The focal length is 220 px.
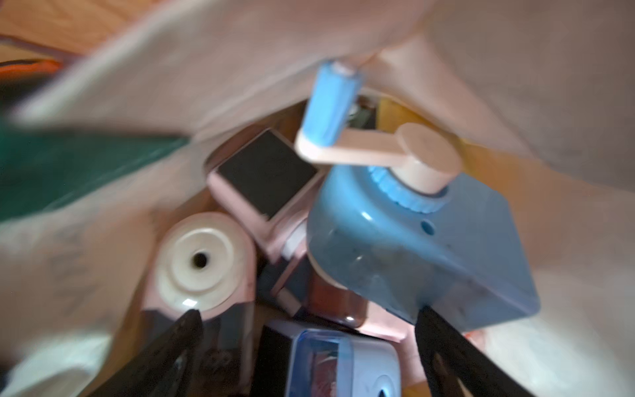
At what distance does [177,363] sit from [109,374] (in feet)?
0.190

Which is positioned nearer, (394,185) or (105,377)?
(394,185)

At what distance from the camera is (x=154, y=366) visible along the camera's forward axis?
68mm

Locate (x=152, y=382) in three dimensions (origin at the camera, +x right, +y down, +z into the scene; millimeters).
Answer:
(-49, 54, 68)

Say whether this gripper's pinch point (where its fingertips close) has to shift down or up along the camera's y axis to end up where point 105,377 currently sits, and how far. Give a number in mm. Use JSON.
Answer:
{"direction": "down", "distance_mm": 30}

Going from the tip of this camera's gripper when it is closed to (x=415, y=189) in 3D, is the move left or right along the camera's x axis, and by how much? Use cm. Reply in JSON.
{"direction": "right", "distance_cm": 3.6}

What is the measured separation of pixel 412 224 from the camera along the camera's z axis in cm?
7.9

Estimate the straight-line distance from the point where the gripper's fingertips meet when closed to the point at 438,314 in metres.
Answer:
0.052

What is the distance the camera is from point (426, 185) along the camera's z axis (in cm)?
7.7

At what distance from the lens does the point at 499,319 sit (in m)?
0.085

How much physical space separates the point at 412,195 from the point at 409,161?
1.2 cm

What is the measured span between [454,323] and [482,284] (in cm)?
2.5

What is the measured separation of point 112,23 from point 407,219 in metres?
0.402

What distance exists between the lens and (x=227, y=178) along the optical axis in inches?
5.28

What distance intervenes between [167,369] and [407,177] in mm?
101

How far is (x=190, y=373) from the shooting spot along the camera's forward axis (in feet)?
0.286

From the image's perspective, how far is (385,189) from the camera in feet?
0.264

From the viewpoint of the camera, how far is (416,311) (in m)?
0.095

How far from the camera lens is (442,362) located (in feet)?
0.270

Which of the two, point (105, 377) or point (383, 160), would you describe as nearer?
point (383, 160)

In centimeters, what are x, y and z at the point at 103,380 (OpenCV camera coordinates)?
(-9.8, 8.2, 10.4)

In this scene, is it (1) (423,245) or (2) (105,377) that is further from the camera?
(2) (105,377)

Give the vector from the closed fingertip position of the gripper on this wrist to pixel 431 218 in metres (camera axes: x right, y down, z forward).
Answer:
(0.044, -0.043, -0.012)

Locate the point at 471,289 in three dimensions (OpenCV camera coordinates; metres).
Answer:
(0.059, 0.032, 0.081)

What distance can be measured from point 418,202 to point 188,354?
102mm
